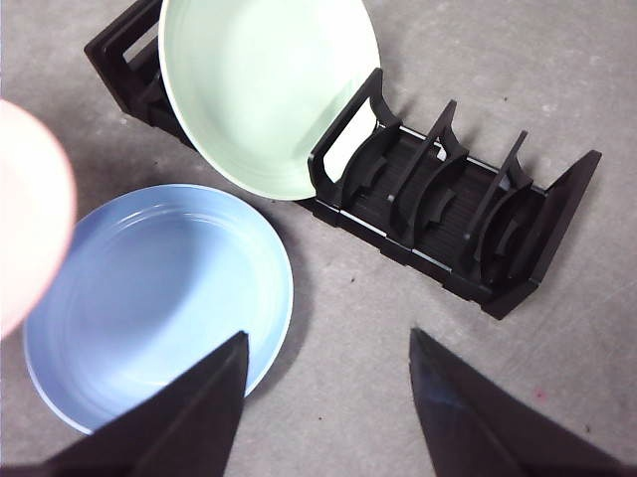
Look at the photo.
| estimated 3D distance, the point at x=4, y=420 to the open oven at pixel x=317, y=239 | Not in the image |
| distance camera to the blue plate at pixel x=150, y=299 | 14.1 inches |
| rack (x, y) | x=459, y=219 |
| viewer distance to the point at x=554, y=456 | 2.6 inches |
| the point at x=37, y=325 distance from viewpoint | 13.0 inches |
